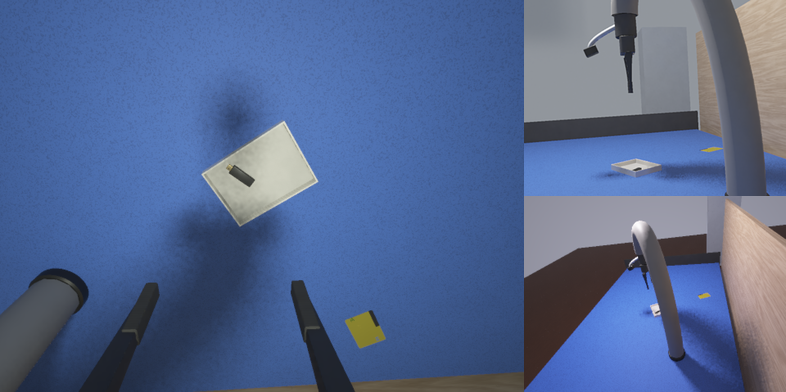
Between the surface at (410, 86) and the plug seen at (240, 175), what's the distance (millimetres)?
248 mm.
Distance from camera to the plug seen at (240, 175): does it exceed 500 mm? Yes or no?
No.
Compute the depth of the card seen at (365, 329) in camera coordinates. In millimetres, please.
504 mm.
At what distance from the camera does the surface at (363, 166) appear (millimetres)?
380 mm.
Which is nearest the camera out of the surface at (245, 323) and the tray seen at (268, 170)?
The tray seen at (268, 170).
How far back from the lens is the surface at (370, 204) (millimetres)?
404 mm.
